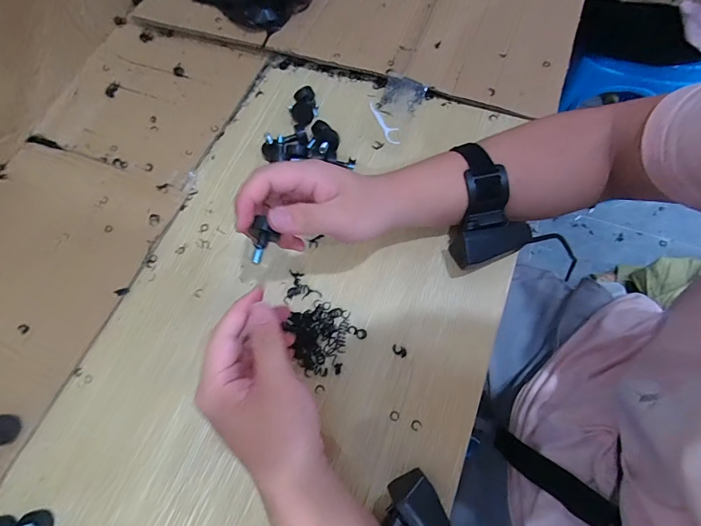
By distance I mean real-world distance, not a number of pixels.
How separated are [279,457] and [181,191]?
309 millimetres

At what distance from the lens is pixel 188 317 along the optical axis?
0.364 m

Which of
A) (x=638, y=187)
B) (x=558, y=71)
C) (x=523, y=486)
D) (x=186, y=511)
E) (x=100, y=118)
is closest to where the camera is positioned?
(x=186, y=511)

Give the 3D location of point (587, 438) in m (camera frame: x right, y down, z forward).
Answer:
(0.237, 0.176, 0.372)

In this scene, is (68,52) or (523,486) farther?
(68,52)

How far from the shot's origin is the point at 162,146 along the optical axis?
437 millimetres

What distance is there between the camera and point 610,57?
77.2cm

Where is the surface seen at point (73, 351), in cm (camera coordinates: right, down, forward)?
(-26.5, 8.4, 35.6)

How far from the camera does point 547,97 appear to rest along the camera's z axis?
0.639 metres

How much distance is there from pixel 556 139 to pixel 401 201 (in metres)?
0.154

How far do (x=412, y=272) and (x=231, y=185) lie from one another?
225 millimetres

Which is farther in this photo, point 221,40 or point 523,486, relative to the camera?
point 221,40

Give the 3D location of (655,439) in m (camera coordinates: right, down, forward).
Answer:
(0.217, 0.125, 0.265)

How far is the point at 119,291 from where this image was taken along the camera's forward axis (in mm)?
375

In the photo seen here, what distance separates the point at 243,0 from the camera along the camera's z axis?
479 mm

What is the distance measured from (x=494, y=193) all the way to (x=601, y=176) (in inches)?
3.91

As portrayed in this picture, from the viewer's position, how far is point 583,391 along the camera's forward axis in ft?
1.322

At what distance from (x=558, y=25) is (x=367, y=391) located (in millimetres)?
564

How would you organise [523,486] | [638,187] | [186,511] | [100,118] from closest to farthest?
[186,511] < [638,187] < [523,486] < [100,118]

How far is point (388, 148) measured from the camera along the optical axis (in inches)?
16.76

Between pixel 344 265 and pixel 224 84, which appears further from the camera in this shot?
pixel 224 84

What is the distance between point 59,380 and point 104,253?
12.7 centimetres

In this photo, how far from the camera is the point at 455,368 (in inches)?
12.88
